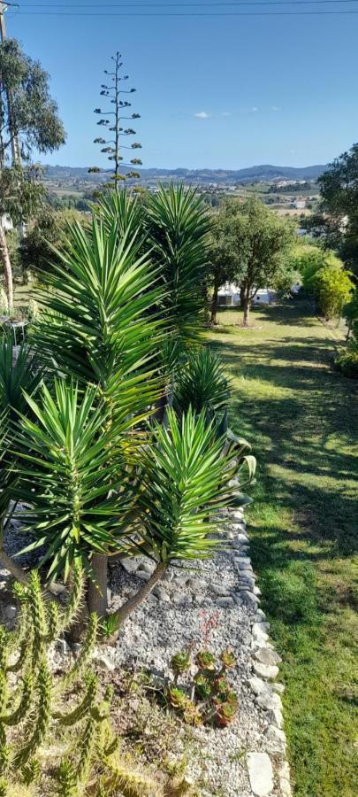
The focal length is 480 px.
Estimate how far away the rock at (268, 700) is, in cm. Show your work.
Edge pixels: (256, 701), (281, 701)
True size ≈ 17.3 cm
Size in pixels = 281 - 256 = 25 px
Distance from the camera = focal length · true size / size in pixels = 480 · 17.3 / 25 = 332.2 cm
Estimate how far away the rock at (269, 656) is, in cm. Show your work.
Edge pixels: (255, 651), (280, 662)
True size ≈ 21.5 cm
Size in pixels = √((280 - 255)² + (662 - 651)²) = 27 px
Distance from the camera = focal length · true size / size in pixels = 480 · 21.5 / 27 = 382.2 cm
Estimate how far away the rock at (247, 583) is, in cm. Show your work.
Edge pixels: (247, 570), (247, 591)
True size ≈ 19.2 cm
Size in pixels = 591 - 570 = 21 px
Distance from the camera = focal length · true size / size in pixels = 480 · 19.2 / 21 = 438.9 cm
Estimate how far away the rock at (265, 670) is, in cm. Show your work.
Edge pixels: (252, 668), (278, 674)
True size ≈ 19.8 cm
Size in pixels = √((278 - 252)² + (674 - 668)²) = 27 px
Distance from the camera = focal length · true size / size in pixels = 480 · 19.8 / 27 = 352.0 cm
